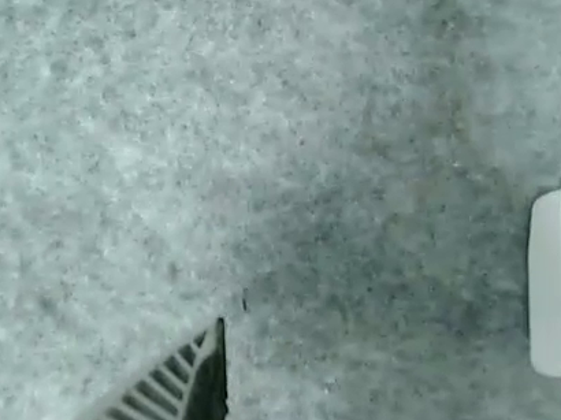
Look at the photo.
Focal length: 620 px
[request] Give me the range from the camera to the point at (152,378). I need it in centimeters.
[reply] 10.0
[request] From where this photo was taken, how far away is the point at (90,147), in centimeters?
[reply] 16.4
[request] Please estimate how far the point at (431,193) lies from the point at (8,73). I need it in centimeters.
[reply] 11.7
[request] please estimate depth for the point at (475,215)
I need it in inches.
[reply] 6.7
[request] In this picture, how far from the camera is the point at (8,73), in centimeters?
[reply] 16.4
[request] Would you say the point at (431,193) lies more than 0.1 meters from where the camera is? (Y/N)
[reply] Y
